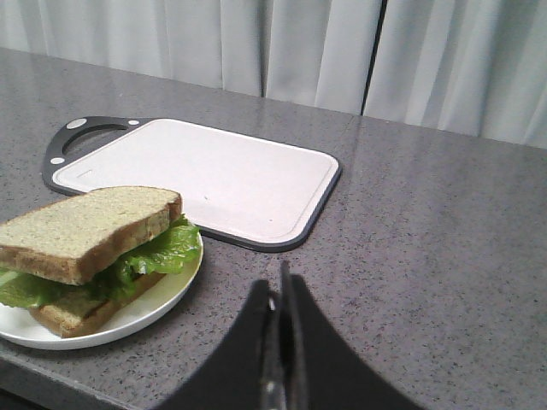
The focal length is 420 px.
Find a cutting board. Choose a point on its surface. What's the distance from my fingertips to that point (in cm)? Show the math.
Where the fingertips would meet: pixel (281, 310), depth ~ 11.7 cm
Cutting board: pixel (255, 192), depth ~ 49.8 cm
Forward = object depth - fingertip depth = 49.8 - 11.7 = 38.1 cm
Right of the fingertips ~ -2.2 cm
Down from the fingertips ~ -3.5 cm
Straight-line distance = sqrt(forward**2 + right**2 + down**2) = sqrt(38.1**2 + (-2.2)**2 + (-3.5)**2) = 38.3 cm
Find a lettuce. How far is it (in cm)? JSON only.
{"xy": [166, 254], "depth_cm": 33.4}
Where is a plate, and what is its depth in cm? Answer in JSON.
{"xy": [20, 328], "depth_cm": 30.8}
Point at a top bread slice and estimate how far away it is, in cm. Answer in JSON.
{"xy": [65, 241], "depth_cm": 29.1}
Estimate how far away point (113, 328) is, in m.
0.31
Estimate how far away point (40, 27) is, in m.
0.91
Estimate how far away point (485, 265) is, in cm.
42.2
